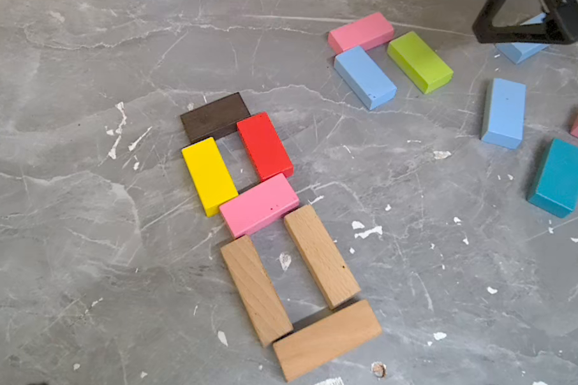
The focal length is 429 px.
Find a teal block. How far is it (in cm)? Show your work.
Position in the image: (558, 176)
Endpoints: (548, 211), (569, 143)
Apparent size = sqrt((569 - 548)^2 + (211 - 143)^2) = 71 px
True size: about 6.1 cm
Depth = focal length * true size / apparent size = 429 * 6.1 / 71 = 36.9 cm
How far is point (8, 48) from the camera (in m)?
0.462
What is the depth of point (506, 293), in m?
0.318
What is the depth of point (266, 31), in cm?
45.8
